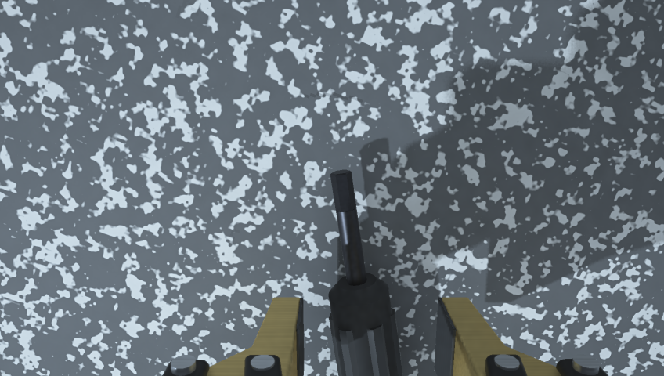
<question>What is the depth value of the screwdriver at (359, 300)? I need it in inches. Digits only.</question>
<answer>5.0</answer>
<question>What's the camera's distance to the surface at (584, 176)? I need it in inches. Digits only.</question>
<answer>5.3</answer>
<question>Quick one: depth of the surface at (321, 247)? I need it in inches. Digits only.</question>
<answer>5.5</answer>
